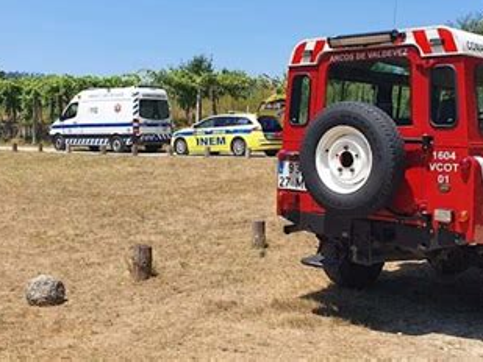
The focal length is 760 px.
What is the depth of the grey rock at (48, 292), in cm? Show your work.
Edges: (25, 291), (66, 290)
Actual span ≈ 39.6 cm
Span in the image = √((66 - 25)² + (291 - 290)²) = 41 px
Depth = focal length · actual span / span in the image = 760 · 39.6 / 41 = 734.0 cm
